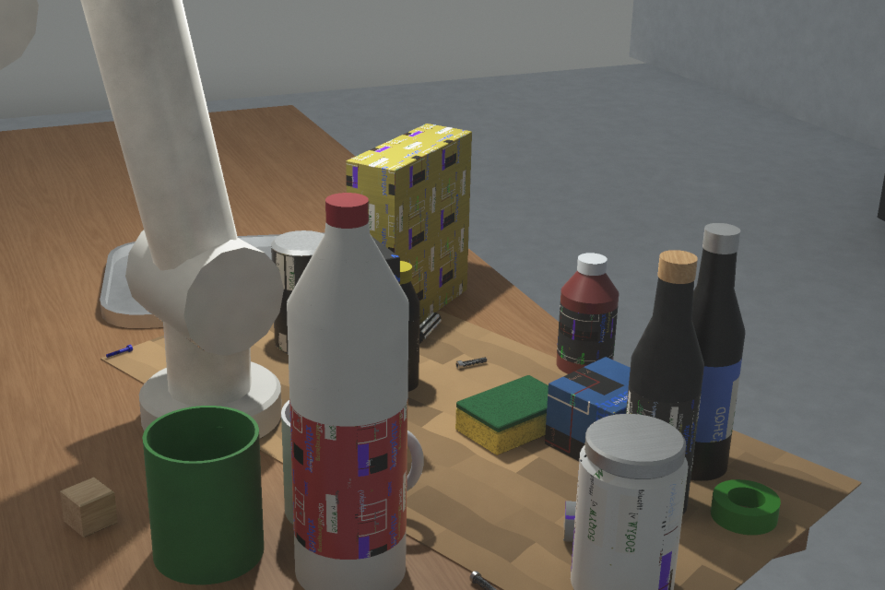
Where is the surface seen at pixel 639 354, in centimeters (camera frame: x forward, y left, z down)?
(101.6, -16.1, 4.9)

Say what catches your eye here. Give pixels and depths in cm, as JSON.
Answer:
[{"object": "bottle", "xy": [348, 408], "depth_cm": 88.0}, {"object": "bolt", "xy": [480, 581], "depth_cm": 96.6}]

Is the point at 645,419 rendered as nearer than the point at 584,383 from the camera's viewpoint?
Yes

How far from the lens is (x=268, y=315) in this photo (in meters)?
1.132

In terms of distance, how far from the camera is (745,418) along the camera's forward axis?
3053 millimetres

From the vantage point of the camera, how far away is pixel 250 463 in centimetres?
95.0

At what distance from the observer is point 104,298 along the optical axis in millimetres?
1414

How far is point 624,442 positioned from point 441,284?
1.823 feet

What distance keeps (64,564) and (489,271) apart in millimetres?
721

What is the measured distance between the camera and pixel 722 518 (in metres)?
1.047

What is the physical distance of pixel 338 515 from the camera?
3.007ft

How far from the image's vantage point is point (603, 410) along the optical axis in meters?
1.100

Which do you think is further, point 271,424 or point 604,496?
point 271,424

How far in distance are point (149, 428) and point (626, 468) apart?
0.370 meters

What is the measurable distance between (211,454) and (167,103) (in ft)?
0.951

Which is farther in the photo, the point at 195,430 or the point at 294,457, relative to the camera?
the point at 195,430

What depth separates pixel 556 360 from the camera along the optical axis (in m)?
1.330

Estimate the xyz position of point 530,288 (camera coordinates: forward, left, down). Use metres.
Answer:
(3.771, -0.268, -0.021)
